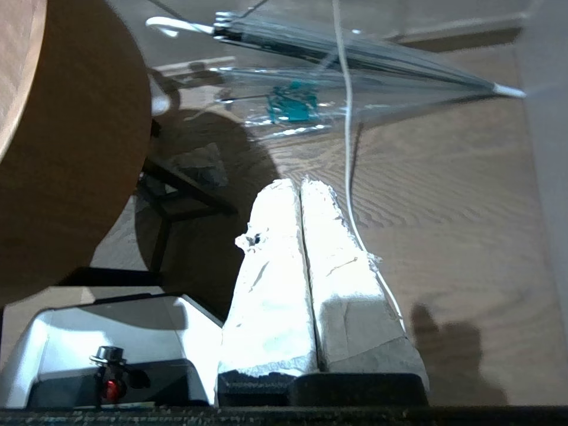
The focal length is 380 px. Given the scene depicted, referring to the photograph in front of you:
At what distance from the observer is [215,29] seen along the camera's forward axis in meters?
0.675

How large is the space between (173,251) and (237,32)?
476 mm

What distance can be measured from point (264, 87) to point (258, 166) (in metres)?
0.177

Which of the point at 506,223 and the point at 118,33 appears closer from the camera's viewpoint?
the point at 118,33

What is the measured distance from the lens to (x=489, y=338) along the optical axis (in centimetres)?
75.6

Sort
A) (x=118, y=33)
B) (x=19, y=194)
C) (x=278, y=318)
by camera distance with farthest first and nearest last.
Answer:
(x=118, y=33) → (x=19, y=194) → (x=278, y=318)

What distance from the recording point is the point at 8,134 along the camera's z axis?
0.783 feet

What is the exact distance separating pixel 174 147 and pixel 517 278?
0.788m

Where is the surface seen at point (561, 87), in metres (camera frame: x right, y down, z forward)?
(0.468, -0.212, 0.658)

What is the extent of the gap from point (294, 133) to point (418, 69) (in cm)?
27.3

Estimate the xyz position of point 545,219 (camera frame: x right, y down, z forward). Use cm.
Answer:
(50.7, 1.2, 75.5)

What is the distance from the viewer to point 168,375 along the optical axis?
1.809 feet

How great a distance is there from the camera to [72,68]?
28.1cm

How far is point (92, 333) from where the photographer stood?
0.573 metres

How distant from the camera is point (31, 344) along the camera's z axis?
58.8cm

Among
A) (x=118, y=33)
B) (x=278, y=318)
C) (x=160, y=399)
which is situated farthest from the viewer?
(x=160, y=399)

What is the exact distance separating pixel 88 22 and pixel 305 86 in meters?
0.482

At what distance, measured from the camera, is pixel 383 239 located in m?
0.800

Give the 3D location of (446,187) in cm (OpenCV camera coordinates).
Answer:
(33.2, -5.2, 79.1)

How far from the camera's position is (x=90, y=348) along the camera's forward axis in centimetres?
57.1

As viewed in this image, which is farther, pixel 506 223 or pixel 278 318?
pixel 506 223

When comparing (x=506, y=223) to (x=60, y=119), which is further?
(x=506, y=223)

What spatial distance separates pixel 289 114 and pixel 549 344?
2.194 ft
